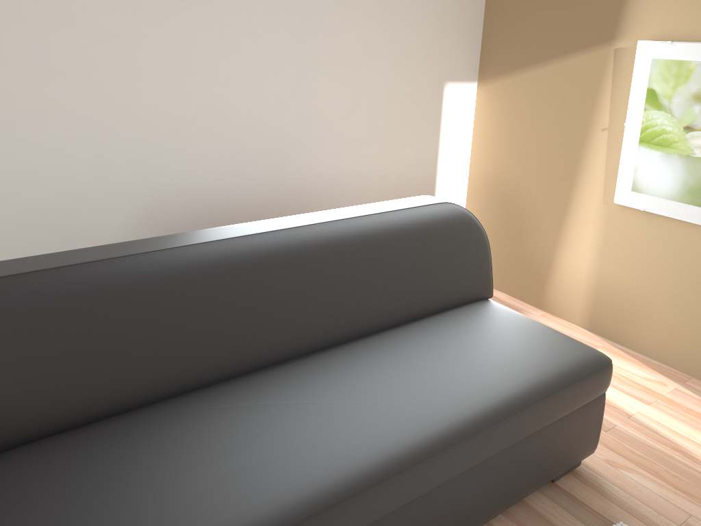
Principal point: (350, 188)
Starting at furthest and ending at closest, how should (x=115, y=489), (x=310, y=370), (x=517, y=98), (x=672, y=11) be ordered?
(x=517, y=98), (x=672, y=11), (x=310, y=370), (x=115, y=489)

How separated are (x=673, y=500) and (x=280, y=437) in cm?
147

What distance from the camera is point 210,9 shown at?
104 inches

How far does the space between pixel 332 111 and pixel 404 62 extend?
551 mm

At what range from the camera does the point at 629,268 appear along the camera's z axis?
310 centimetres

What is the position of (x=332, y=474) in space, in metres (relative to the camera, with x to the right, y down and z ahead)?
(-0.04, 0.69, 1.46)

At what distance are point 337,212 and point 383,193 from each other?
46.7 inches

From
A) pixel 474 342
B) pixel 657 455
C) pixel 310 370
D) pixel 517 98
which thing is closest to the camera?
pixel 310 370

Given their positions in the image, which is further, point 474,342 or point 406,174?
point 406,174

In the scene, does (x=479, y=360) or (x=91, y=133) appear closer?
(x=479, y=360)

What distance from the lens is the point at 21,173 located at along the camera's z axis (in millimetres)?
2339

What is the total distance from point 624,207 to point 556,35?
0.99 m

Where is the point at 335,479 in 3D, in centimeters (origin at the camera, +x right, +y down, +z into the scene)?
(-4, 70, 145)

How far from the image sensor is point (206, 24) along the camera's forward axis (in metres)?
2.65

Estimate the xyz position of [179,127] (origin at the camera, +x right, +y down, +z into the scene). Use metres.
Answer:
(-0.76, -0.27, 2.68)

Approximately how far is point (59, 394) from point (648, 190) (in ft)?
8.76

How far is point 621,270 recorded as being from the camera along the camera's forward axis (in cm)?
314

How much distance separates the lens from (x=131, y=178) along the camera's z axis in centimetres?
260

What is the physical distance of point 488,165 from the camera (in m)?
3.78

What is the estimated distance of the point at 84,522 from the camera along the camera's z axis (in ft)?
4.20

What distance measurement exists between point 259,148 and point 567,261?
1829 mm

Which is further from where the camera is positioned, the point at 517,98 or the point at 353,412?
the point at 517,98

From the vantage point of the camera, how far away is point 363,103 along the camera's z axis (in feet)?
10.7
